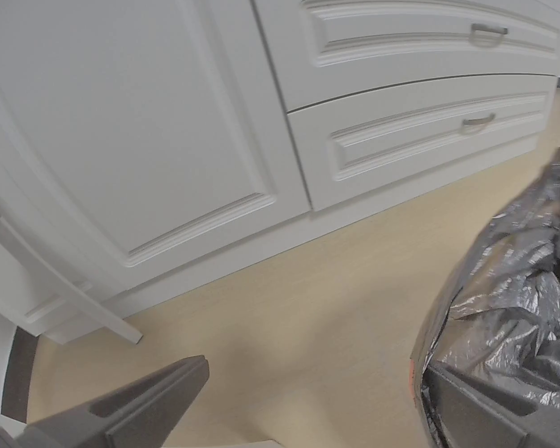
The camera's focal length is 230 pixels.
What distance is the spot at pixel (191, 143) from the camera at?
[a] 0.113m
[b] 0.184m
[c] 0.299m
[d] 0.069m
c
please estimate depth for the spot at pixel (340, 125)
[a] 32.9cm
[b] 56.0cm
a
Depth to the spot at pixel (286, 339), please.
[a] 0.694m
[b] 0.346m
b
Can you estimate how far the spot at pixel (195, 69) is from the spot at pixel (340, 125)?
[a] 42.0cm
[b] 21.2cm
b
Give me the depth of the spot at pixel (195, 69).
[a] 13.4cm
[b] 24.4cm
b
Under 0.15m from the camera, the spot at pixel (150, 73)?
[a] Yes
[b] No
b
